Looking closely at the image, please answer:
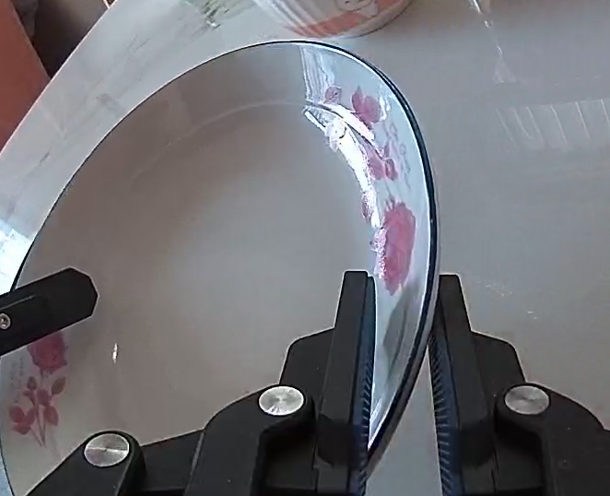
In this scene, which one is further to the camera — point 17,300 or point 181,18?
point 181,18

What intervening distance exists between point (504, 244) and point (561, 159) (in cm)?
3.9

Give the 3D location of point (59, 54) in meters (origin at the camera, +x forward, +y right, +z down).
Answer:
(2.485, -1.234, -0.877)

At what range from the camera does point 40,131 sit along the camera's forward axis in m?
0.599

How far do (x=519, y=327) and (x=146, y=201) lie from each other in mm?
139

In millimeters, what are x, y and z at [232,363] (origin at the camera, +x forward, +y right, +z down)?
(170, -22, 35)

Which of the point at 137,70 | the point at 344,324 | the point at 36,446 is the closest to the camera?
the point at 344,324

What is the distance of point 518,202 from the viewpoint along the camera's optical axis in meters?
0.190

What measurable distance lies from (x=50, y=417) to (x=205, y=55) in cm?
32.0

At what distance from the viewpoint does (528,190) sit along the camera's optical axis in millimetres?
189

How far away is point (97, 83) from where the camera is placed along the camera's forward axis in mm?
557

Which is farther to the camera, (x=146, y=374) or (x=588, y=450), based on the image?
(x=146, y=374)

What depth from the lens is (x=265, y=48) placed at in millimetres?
178

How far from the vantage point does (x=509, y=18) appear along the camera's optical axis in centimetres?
24.1

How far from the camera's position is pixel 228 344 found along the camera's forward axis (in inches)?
6.84

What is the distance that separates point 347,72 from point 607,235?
96mm

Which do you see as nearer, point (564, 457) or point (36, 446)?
point (564, 457)

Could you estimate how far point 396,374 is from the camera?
110 mm

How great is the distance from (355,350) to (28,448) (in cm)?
13.7

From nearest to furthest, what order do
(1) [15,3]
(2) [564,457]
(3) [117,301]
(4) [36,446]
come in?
(2) [564,457]
(4) [36,446]
(3) [117,301]
(1) [15,3]

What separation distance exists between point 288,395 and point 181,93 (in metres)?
0.143

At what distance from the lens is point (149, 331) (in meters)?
0.193

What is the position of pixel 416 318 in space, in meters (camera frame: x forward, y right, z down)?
(0.107, 0.021, 0.014)
